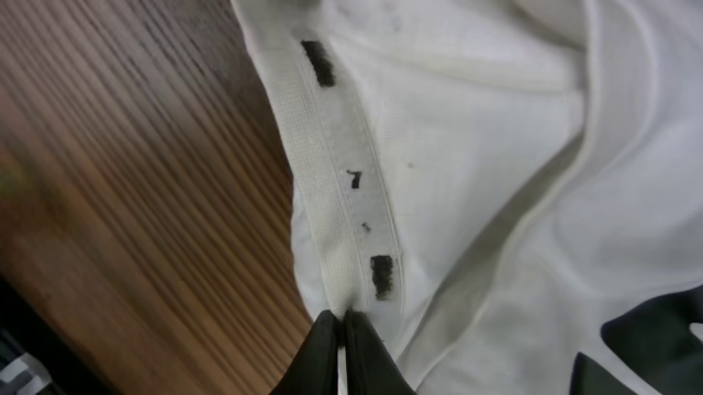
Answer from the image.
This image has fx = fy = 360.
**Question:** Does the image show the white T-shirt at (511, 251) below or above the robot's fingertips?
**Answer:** The white T-shirt at (511, 251) appears above the robot's fingertips in the image.

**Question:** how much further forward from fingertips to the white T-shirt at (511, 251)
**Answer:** Approximately 4.6cm.

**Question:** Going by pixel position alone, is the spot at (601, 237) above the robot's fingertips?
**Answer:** Yes.

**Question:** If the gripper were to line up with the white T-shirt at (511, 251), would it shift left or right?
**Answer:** From what I can see, right.

